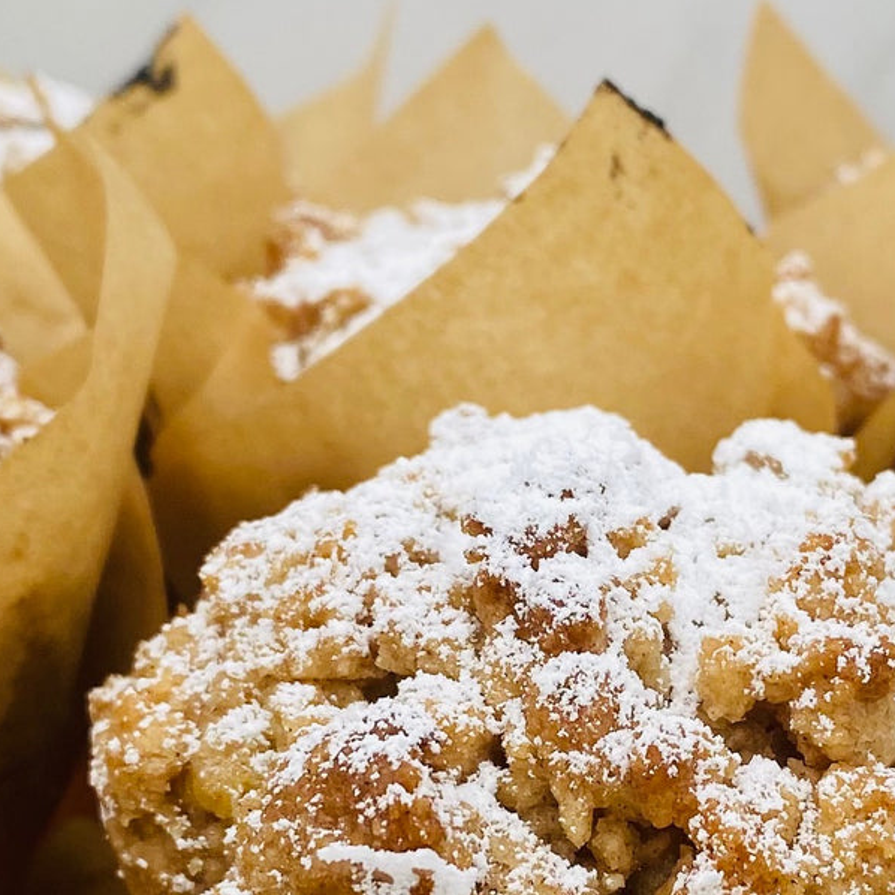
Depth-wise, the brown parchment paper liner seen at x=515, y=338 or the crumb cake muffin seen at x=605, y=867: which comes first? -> The crumb cake muffin, by the look of it.
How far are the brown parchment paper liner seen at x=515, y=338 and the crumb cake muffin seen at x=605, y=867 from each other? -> It comes to 6.6 centimetres.
